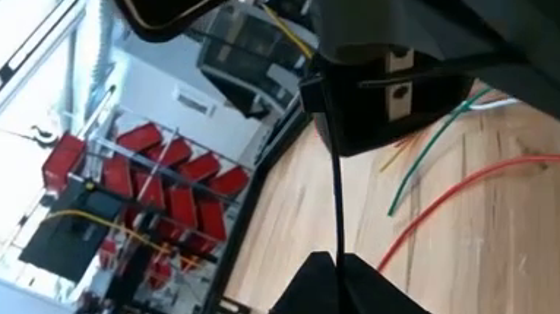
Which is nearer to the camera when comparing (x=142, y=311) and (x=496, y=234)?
(x=496, y=234)

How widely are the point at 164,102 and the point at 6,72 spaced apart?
109.2cm

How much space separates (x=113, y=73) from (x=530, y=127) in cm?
369.6

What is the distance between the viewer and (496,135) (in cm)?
20.7

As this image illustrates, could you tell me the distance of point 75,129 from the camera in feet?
11.15

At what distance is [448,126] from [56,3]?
397.6cm

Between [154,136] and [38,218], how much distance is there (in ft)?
3.03

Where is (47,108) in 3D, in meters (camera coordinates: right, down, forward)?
(-1.628, -0.332, 3.415)

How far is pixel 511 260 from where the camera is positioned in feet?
0.54

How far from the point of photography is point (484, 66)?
0.08 m

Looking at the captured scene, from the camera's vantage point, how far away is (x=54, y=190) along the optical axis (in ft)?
10.46

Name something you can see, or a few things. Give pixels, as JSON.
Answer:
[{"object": "thin dark ziptie", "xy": [338, 203]}]

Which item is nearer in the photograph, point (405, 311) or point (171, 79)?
point (405, 311)

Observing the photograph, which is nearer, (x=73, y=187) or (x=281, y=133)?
(x=281, y=133)

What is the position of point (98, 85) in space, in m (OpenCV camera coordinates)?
(-1.313, -0.513, 3.538)

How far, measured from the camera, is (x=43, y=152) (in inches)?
130.24

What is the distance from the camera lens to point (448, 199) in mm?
221

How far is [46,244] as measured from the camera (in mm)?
2987
